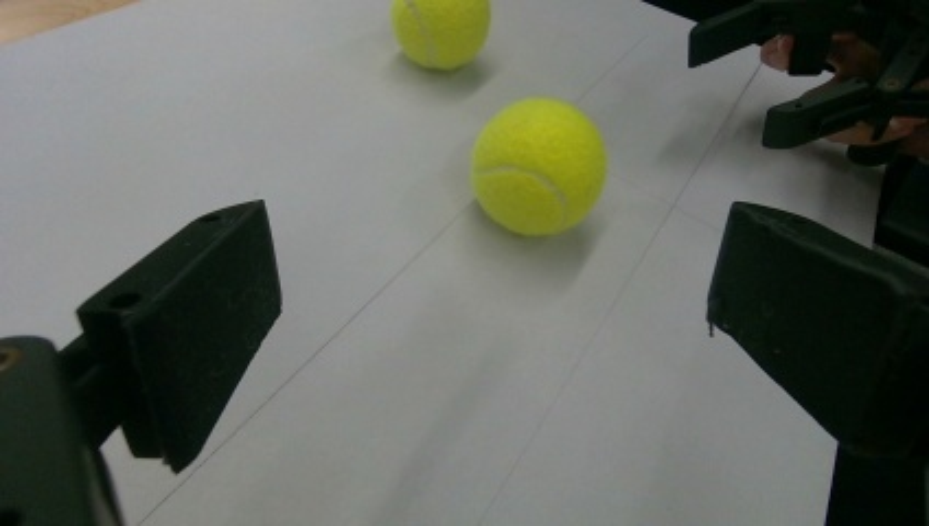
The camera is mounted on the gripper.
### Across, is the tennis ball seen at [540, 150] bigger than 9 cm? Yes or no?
No.

